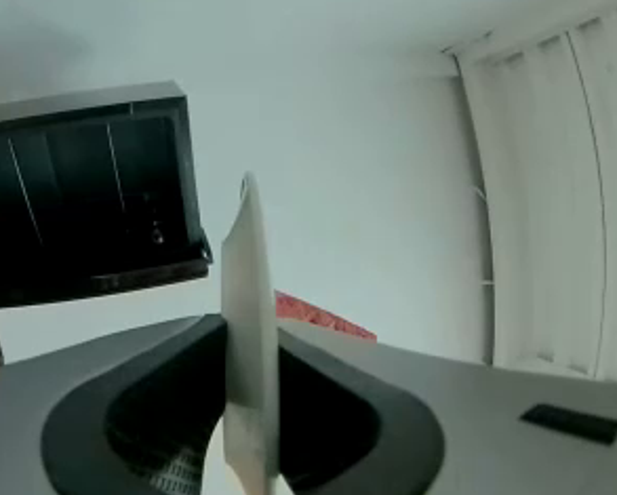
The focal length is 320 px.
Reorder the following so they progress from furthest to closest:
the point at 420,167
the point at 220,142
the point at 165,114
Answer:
1. the point at 420,167
2. the point at 220,142
3. the point at 165,114

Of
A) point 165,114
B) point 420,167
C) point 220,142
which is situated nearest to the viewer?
point 165,114

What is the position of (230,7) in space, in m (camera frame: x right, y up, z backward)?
(-0.227, 0.780, -0.818)

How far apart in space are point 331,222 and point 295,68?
78.8 cm

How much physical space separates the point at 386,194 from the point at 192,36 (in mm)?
1254

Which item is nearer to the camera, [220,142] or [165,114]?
[165,114]

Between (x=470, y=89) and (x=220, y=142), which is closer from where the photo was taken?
(x=220, y=142)

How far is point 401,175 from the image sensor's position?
1.758 metres

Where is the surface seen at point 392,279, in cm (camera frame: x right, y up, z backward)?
(46.1, -18.0, -183.1)

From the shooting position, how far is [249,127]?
4.453ft

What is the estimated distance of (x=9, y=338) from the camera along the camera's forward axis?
41.08 inches

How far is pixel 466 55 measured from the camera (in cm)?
174.8

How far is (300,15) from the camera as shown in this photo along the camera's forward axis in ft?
3.252

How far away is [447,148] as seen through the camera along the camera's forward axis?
1882 millimetres

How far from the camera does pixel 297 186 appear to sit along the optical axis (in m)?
1.510

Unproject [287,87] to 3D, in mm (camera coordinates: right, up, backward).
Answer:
(-78, 760, -1394)

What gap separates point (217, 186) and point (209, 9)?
29.79 inches

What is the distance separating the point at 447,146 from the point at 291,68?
1088 millimetres

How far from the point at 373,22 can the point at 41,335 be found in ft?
6.625

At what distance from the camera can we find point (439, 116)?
5.990ft

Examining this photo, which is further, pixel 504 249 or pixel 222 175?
pixel 504 249

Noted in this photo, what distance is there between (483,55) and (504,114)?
1.288ft

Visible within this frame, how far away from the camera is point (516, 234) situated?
195.8 cm
